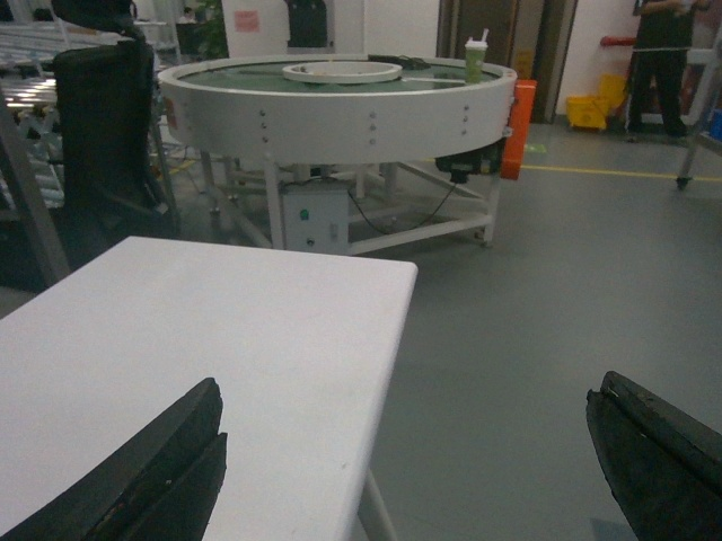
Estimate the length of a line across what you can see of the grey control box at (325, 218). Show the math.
True span ≈ 24.8 cm
Opposite edges: (284, 218), (348, 218)
Span in pixels = 348 − 284 = 64 px
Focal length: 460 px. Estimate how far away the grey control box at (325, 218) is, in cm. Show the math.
Distance = focal length × true span ÷ span in pixels = 460 × 24.8 ÷ 64 = 178.2 cm
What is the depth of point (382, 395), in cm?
46.1
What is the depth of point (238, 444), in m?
0.399
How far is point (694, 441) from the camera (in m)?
0.075
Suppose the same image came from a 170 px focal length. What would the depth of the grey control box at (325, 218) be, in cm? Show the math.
Distance = focal length × true span ÷ span in pixels = 170 × 24.8 ÷ 64 = 65.9 cm
